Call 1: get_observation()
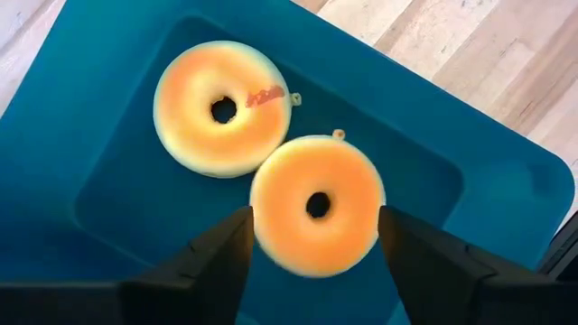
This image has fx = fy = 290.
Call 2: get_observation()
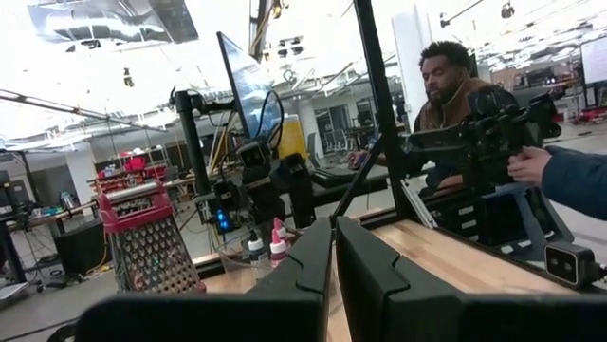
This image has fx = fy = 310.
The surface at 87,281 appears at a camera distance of 367.2 centimeters.
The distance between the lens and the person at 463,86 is 124.2 centimeters.
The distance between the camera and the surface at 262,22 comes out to 349.6 centimeters.
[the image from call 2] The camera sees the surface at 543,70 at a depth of 389.4 centimeters.
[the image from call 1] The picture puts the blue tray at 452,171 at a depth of 20.5 centimeters.
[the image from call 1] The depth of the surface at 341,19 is 20.3 centimeters.
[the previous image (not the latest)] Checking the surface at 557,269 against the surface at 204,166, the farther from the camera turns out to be the surface at 557,269.
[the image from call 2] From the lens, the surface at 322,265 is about 6.9 centimeters away.
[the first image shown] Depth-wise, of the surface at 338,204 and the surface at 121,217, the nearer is the surface at 338,204.
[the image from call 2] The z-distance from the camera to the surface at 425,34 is 352.1 centimeters.
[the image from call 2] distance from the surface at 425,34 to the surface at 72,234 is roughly 480.4 centimeters
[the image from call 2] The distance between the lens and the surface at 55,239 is 365.4 centimeters.
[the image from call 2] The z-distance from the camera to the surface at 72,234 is 366.5 centimeters.
